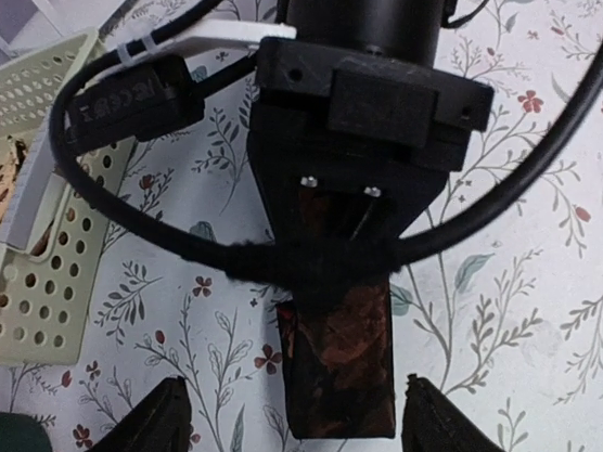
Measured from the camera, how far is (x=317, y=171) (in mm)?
114

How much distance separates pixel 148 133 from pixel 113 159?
0.405ft

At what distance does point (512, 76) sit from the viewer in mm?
202

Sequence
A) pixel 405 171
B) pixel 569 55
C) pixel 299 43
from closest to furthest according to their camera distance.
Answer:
pixel 299 43 → pixel 405 171 → pixel 569 55

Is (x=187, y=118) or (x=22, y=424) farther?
(x=22, y=424)

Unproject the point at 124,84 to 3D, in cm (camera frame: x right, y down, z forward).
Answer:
(-6.2, -4.9, 11.2)

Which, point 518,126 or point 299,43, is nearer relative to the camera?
point 299,43

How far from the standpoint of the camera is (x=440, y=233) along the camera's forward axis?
0.061m

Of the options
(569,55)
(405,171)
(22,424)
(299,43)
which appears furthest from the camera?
(569,55)

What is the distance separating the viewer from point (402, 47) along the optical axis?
101mm

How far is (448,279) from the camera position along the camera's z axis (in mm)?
170

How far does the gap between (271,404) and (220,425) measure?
30 millimetres

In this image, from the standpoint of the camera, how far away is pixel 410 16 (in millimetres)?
97

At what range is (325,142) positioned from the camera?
0.359 feet

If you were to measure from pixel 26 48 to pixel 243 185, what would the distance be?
0.356 m

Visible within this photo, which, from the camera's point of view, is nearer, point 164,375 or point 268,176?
point 268,176

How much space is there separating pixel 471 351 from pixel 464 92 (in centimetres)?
12.3

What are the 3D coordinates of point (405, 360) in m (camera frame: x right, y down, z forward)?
(0.048, 0.063, 0.161)

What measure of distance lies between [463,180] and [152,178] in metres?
0.193

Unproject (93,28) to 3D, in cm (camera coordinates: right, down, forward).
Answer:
(-13.0, -12.3, 18.3)

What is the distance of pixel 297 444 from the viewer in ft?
0.513

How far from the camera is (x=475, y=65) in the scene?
0.211 meters

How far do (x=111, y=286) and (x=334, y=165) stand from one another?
0.564 feet
